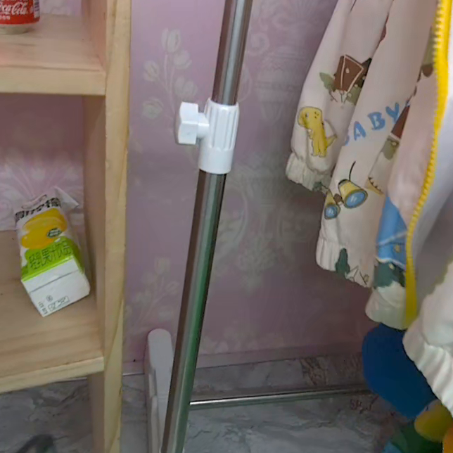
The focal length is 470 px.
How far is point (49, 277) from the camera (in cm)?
39.3
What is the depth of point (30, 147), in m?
0.523
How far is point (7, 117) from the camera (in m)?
0.505
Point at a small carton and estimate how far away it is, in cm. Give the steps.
Pixel: (55, 283)
Opposite edges: (20, 256), (79, 247)
Size in pixels = sqrt((79 - 20)^2 + (256 - 247)^2) = 60 px
Actual size: about 4.9 cm
Depth = focal length * actual size / size in pixels = 470 * 4.9 / 60 = 38.4 cm
